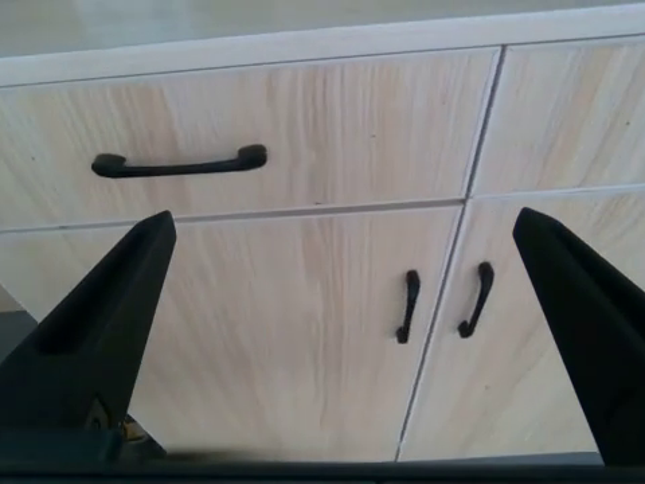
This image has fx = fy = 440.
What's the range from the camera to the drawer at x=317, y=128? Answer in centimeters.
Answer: It's roughly 31.4 centimeters from the lens.
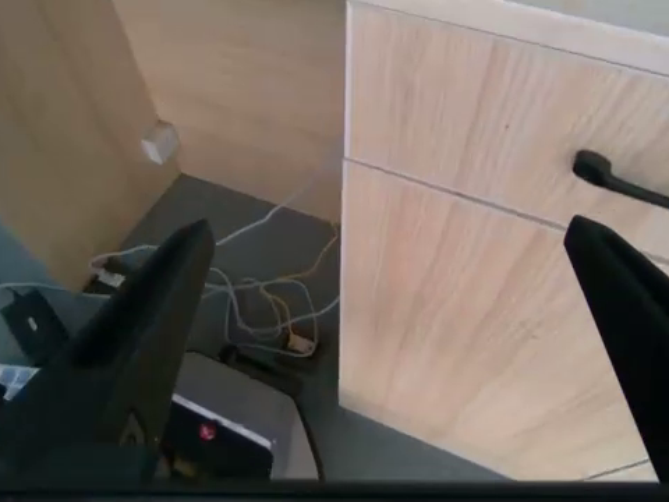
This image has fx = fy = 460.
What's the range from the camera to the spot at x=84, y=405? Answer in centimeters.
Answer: It's roughly 6.9 centimeters from the lens.
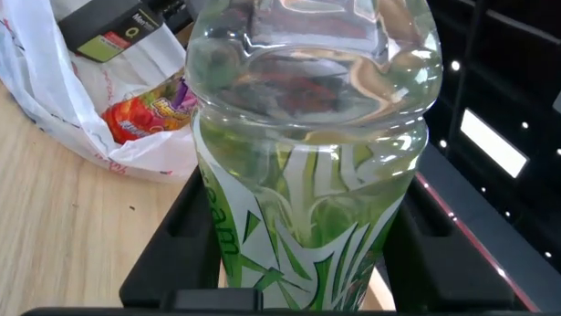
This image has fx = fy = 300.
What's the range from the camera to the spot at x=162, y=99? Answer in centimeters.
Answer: It's roughly 29.8 centimeters from the lens.
